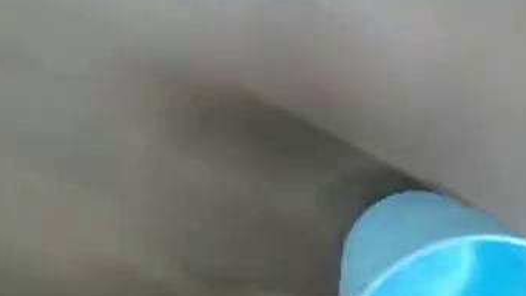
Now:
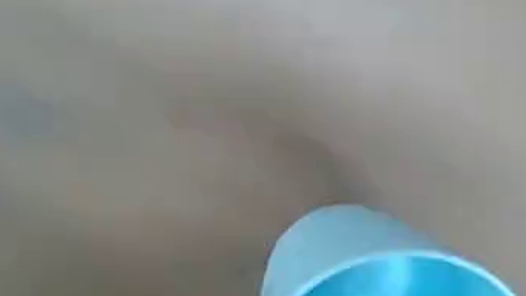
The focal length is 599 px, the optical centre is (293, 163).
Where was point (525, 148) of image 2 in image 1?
[515, 135]
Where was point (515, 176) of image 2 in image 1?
[504, 175]
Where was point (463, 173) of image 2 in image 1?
[429, 174]
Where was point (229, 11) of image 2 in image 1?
out of view
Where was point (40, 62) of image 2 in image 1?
out of view
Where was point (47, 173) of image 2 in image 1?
out of view
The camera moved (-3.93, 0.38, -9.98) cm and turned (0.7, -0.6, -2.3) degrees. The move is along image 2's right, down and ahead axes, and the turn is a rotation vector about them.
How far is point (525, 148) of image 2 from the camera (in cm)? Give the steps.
Match in image 1: (515, 135)
Lens distortion: small
Corrected for the turn = (515, 135) rotated by (-0.7, 0.6, 2.3) degrees = (523, 151)
Parallax in y = 151 − 148 = 3 px, too small to triangulate
Estimated depth ≈ 32.9 cm
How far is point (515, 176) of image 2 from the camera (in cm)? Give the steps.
Match in image 1: (504, 175)
Lens distortion: small
Corrected for the turn = (504, 175) rotated by (-0.7, 0.6, 2.3) degrees = (510, 191)
Parallax in y = 191 − 176 = 15 px
Pixels from centre = 191 − 163 = 28 px
Depth = (focal length × move down − pixels from centre × move ahead) / parallax = (599 × 0.38 − 28 × (-9.98)) / 15 = (227.62 − (-279.44)) / 15 = 507.06 / 15 = 33.8 cm
